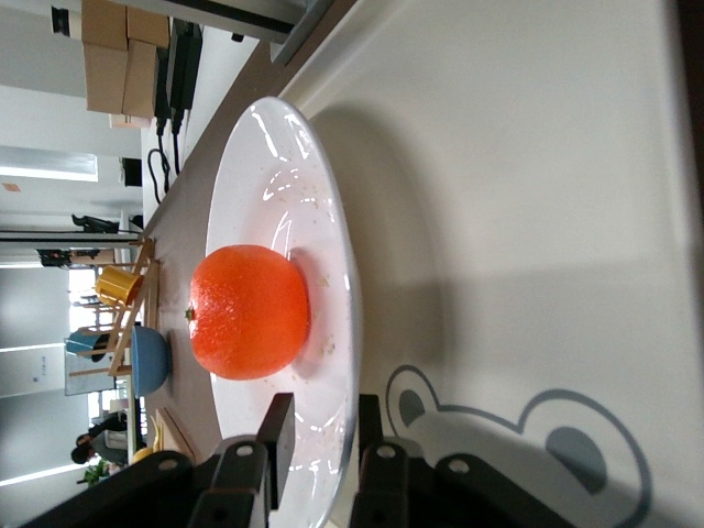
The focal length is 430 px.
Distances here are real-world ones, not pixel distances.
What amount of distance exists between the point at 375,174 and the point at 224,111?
0.28 metres

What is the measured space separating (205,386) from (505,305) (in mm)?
462

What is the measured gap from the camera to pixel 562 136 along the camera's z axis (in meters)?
0.11

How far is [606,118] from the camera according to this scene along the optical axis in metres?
0.10

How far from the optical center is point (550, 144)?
4.52 inches

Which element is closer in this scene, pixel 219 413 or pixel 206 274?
pixel 206 274

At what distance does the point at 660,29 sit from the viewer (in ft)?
0.30

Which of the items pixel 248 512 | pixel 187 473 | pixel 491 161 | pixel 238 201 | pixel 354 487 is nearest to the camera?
pixel 248 512

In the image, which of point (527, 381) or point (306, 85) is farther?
point (306, 85)

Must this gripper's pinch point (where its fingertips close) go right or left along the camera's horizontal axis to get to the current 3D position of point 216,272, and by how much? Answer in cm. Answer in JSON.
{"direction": "left", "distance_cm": 6.0}

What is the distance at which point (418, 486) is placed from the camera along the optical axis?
109mm

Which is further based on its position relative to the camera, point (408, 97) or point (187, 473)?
point (408, 97)

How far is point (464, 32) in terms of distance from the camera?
0.14 metres

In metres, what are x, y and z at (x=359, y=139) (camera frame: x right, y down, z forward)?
(0.002, -0.059, 0.197)

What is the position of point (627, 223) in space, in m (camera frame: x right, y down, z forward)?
(0.064, -0.010, 0.098)

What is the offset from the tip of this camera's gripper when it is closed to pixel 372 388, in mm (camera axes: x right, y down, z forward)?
(19, -4, 29)

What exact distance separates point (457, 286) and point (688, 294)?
0.223 feet

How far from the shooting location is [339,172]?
21.4cm

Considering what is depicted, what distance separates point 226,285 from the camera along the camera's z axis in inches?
8.33

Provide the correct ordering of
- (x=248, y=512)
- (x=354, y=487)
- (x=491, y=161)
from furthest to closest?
(x=354, y=487) → (x=491, y=161) → (x=248, y=512)

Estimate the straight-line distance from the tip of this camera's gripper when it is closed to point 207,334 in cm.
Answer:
8.5

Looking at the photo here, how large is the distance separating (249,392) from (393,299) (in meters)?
0.17

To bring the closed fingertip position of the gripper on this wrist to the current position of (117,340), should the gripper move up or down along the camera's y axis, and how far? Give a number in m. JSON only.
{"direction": "down", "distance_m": 0.112}

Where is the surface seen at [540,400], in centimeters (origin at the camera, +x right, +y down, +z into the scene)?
(5.2, 3.8, 11.8)

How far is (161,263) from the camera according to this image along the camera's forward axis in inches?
32.94

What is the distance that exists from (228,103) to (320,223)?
0.24m

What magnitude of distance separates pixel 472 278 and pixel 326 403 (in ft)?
0.38
